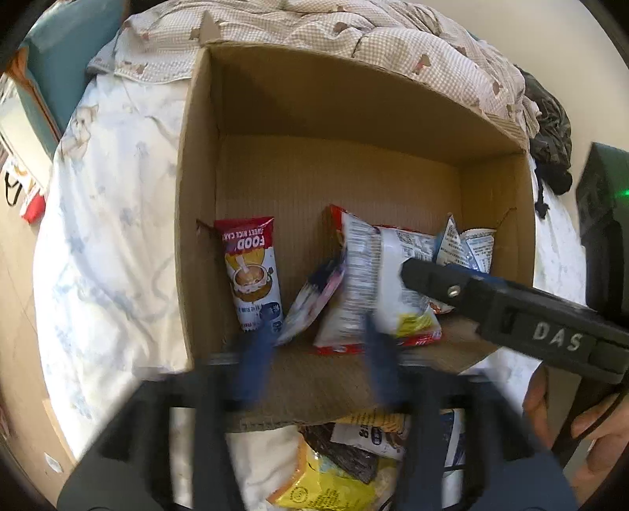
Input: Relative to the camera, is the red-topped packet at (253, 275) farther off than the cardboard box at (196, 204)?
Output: Yes
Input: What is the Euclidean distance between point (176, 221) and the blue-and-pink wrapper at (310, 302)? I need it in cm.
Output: Estimated: 10.2 cm.
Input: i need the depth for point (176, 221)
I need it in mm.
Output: It's 76 mm away.
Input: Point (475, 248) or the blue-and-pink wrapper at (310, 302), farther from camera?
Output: Looks like point (475, 248).
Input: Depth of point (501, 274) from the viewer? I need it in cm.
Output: Looks like 20.2 cm.
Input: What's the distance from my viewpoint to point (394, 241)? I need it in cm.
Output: It's roughly 17.7 cm from the lens.
